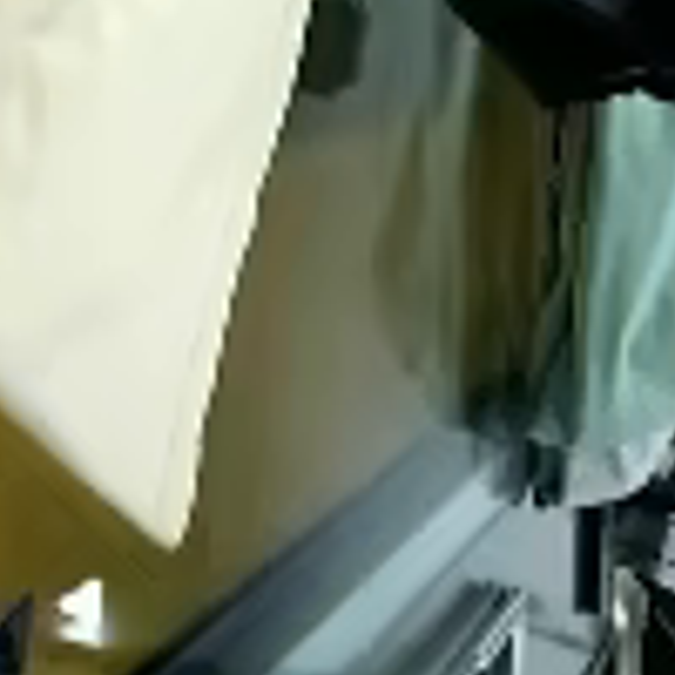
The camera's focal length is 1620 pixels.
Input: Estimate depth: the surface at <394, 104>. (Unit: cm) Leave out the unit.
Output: 77.2
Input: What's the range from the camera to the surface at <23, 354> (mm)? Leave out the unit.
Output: 445
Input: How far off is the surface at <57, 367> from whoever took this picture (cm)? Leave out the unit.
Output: 46.0
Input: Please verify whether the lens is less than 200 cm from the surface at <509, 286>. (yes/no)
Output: yes
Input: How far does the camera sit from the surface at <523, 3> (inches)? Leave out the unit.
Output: 27.4
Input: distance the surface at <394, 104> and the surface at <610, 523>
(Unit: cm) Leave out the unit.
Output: 58.9
